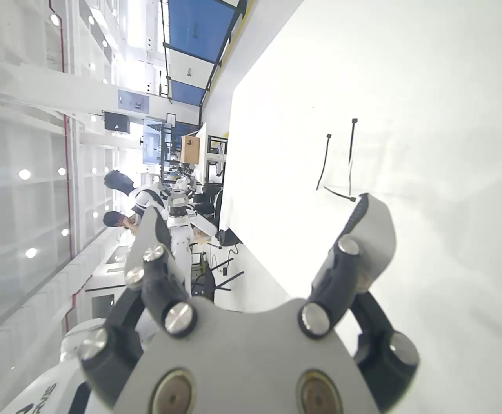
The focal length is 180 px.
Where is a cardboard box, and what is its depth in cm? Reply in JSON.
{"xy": [190, 144], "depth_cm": 186.3}
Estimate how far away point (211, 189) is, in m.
3.01
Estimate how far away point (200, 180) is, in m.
1.77
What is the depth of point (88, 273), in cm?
460.5
